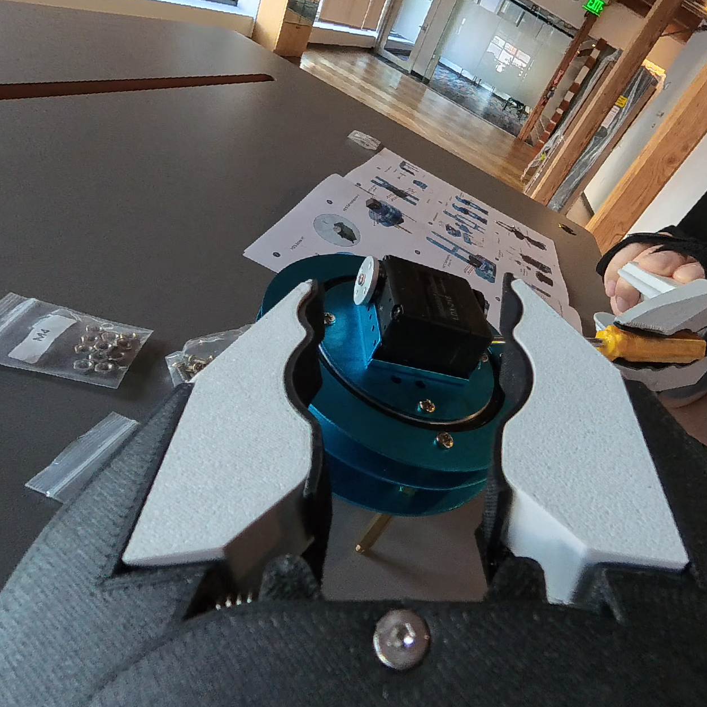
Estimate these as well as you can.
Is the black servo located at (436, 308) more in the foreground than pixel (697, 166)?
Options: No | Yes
Yes
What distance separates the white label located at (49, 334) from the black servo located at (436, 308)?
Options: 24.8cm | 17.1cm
17.1cm
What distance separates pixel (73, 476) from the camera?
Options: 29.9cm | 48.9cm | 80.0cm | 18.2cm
18.2cm
